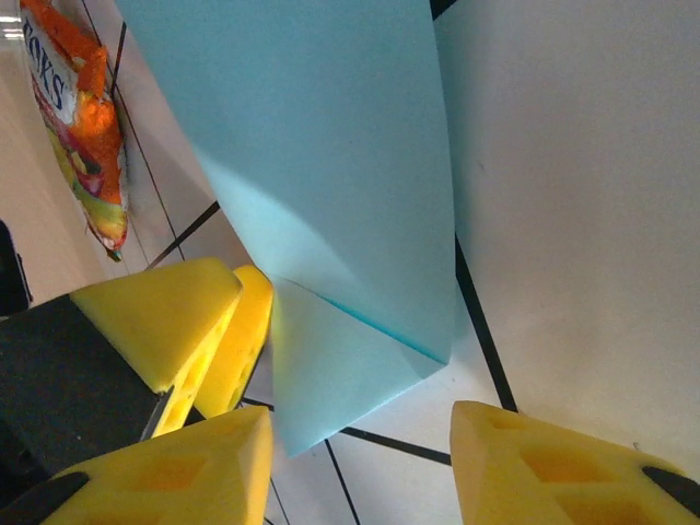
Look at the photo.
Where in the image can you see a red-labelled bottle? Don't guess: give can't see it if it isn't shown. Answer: can't see it
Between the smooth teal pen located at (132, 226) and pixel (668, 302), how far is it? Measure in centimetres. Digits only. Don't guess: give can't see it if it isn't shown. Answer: can't see it
How far into the scene is the snack packet located at (88, 142), counting from the camera? Measure in centimetres. Digits only. Don't guess: give can't see it if it isn't shown. Answer: 25.2
